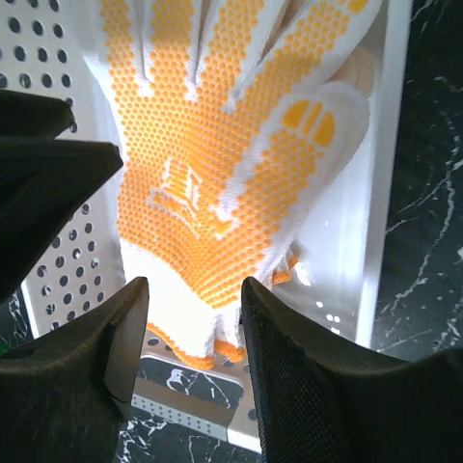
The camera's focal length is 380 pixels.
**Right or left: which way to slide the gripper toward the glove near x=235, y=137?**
Right

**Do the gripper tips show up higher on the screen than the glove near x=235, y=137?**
No

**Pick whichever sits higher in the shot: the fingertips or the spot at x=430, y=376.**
The fingertips

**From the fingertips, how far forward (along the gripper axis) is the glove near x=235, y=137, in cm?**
6.3 centimeters

